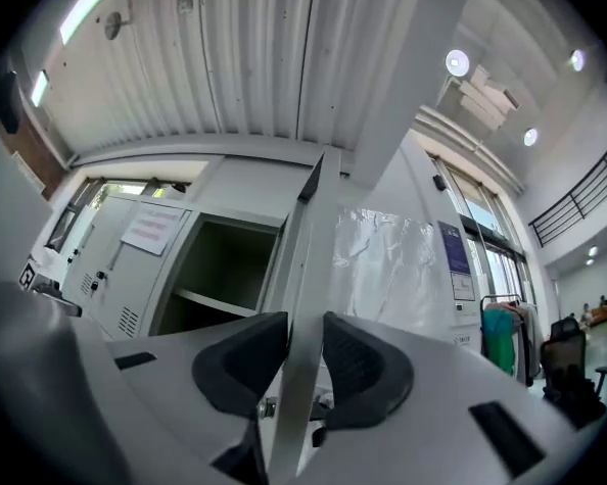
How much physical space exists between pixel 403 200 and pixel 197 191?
1.660 metres

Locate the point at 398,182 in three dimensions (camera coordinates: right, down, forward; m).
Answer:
(0.906, -0.573, 1.280)

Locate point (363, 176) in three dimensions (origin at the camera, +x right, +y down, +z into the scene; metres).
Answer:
(0.473, -0.523, 1.113)

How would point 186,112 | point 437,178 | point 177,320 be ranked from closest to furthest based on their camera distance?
point 177,320
point 186,112
point 437,178

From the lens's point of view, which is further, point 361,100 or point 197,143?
point 197,143

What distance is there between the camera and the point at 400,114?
65.0cm

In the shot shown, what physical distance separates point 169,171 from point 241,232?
1.662m

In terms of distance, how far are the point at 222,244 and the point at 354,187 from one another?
105.5 cm

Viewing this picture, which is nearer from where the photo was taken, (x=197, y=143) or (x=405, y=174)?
(x=197, y=143)

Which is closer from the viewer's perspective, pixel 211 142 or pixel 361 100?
pixel 361 100

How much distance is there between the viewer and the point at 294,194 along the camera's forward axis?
1.052 meters

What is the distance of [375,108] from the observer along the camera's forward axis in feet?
2.406

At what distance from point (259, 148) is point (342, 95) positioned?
755 millimetres

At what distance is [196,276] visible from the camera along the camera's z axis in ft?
1.378

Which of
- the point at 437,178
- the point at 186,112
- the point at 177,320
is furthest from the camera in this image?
the point at 437,178

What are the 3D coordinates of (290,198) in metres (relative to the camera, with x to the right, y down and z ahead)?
(-0.088, -0.302, 1.034)

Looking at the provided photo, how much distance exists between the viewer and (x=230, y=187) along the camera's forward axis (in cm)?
103.5

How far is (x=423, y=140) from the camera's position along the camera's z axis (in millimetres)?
2257

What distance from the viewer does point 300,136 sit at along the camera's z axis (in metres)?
1.141

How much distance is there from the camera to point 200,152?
116.6 centimetres

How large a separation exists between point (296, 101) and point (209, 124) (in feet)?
2.785

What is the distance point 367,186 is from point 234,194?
3.424 ft

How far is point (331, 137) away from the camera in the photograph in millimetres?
1118
